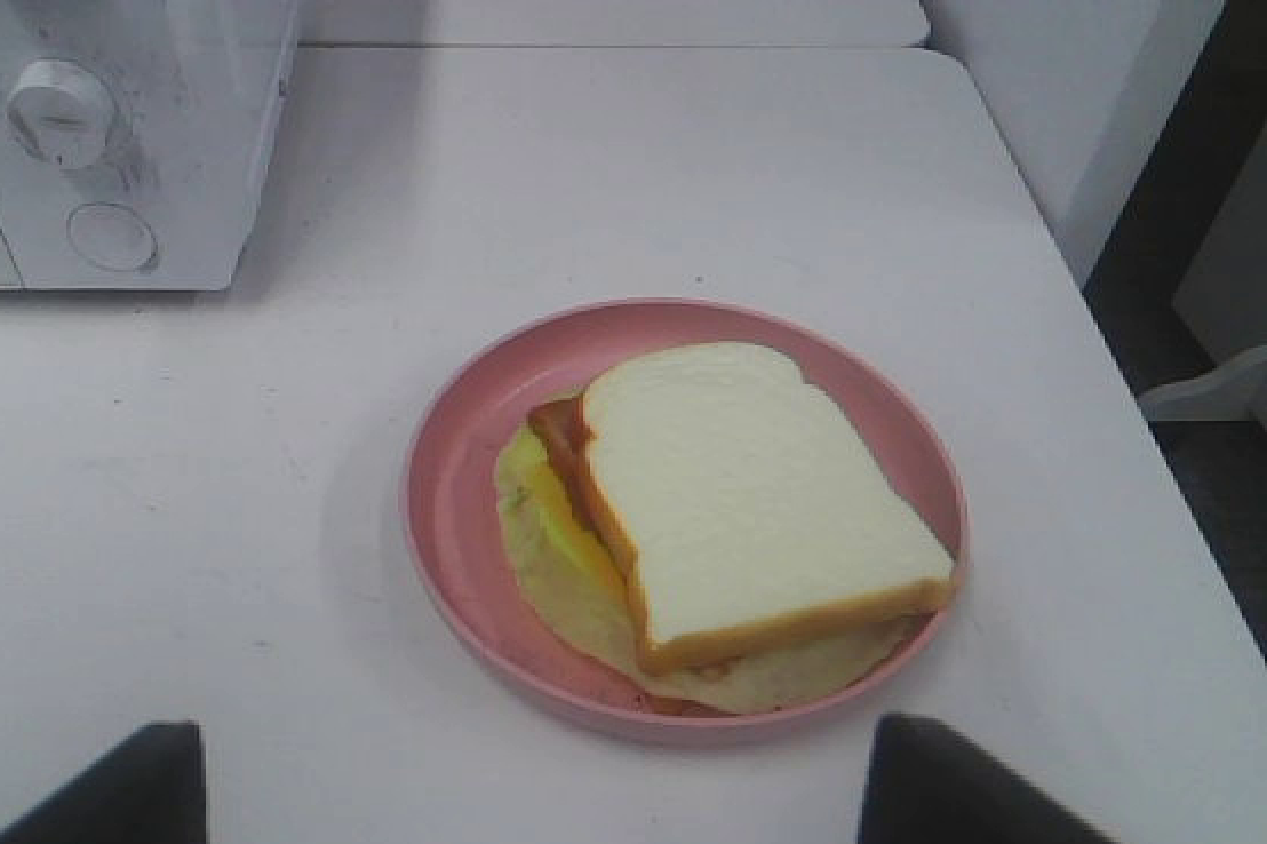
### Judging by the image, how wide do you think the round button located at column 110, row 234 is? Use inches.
1.4 in

